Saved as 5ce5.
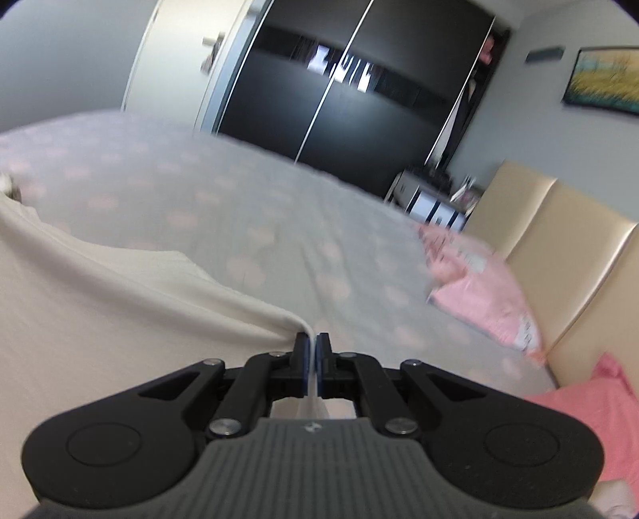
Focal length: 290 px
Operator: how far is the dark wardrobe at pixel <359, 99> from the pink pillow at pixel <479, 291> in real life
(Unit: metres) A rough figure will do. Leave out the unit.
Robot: 1.7
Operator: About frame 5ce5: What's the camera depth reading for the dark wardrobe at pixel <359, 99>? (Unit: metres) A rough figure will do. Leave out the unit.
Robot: 1.9
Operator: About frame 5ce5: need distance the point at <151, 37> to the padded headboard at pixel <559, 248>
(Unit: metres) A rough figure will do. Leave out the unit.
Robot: 3.0
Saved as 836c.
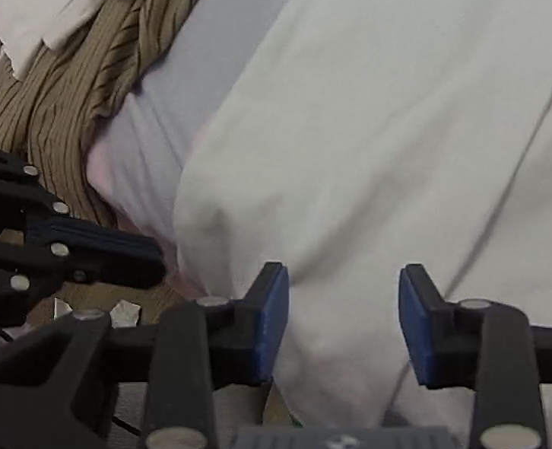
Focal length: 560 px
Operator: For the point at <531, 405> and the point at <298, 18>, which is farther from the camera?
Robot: point at <298, 18>
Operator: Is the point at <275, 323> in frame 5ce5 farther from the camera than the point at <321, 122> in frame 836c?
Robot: No.
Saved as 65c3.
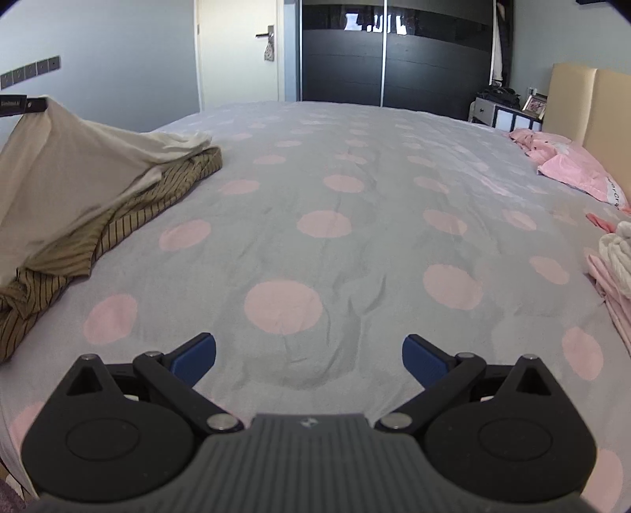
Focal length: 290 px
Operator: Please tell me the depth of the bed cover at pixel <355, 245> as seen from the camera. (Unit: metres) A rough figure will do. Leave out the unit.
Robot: 0.3
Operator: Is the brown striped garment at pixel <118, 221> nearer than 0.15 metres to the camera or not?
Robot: No.
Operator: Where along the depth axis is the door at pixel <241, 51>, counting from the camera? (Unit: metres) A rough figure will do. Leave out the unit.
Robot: 2.0
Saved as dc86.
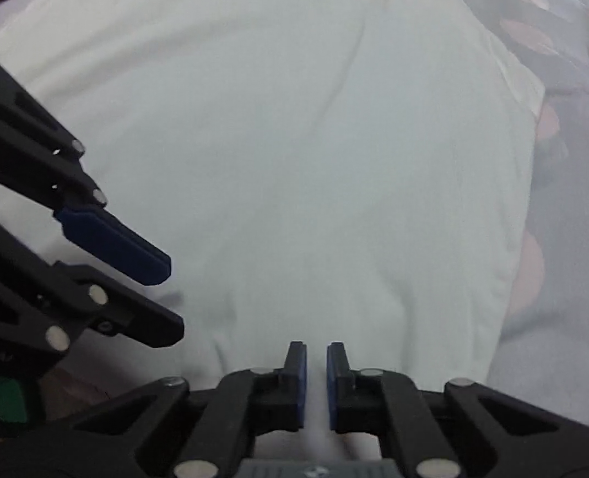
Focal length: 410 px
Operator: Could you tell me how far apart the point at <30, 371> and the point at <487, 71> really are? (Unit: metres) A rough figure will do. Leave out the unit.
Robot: 0.4
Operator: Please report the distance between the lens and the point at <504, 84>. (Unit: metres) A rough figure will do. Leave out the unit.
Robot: 0.3
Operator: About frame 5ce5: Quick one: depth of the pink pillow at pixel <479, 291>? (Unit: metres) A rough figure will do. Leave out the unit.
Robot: 0.8
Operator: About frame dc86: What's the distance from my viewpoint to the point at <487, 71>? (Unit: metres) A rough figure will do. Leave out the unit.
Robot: 0.3
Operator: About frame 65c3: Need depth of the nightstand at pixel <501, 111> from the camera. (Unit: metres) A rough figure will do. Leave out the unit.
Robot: 1.3
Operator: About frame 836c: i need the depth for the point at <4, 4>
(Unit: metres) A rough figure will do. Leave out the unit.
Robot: 0.6
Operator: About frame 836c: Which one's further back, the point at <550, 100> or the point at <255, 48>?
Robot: point at <255, 48>
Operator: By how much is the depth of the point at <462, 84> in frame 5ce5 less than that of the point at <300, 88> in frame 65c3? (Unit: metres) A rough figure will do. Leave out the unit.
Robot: 0.4
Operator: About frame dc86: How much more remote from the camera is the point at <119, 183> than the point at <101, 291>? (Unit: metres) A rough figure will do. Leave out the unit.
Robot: 0.1
